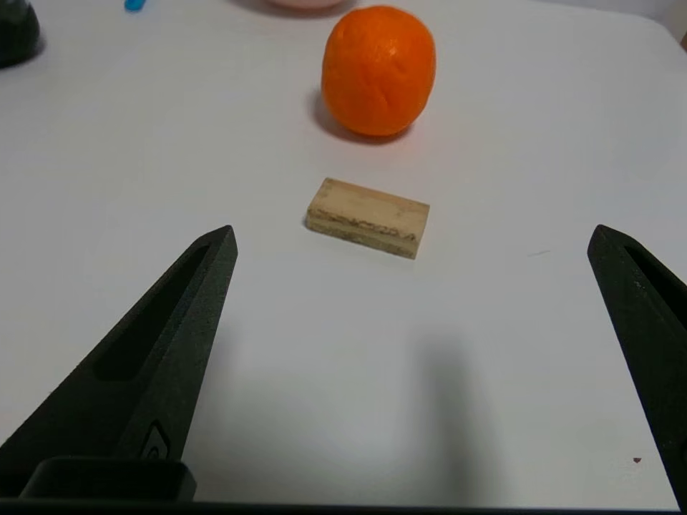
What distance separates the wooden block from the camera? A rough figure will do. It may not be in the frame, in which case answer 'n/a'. 10 inches
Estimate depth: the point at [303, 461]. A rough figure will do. 7 inches
